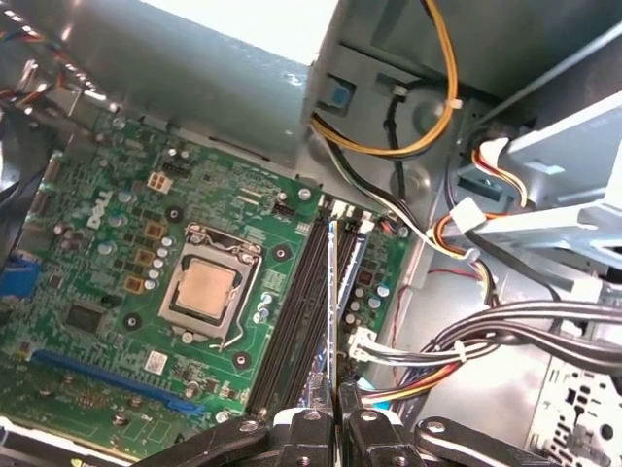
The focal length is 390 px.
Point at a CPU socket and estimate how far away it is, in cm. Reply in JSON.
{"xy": [217, 268], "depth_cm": 25.3}
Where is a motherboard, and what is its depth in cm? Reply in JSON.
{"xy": [162, 245], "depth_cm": 25.4}
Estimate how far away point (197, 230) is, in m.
0.254
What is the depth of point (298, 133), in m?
0.194
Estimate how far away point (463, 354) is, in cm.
20.9
